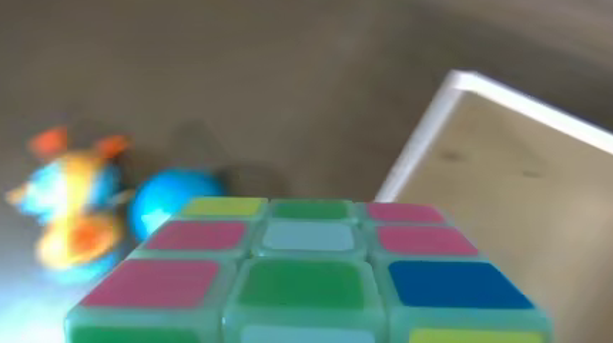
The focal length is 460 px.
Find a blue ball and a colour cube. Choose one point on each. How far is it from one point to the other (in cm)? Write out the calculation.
Blue ball: pixel (176, 185), depth ≈ 31.3 cm
Colour cube: pixel (305, 320), depth ≈ 5.5 cm
Gap across the image ≈ 8.1 cm
Depth gap = 31.3 − 5.5 = 25.8 cm
Distance = √(gap across the image² + depth gap²) = √(8.1² + 25.8²) = 27.0 cm
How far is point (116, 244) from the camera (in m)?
0.360
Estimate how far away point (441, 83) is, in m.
0.323
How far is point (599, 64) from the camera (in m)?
0.294
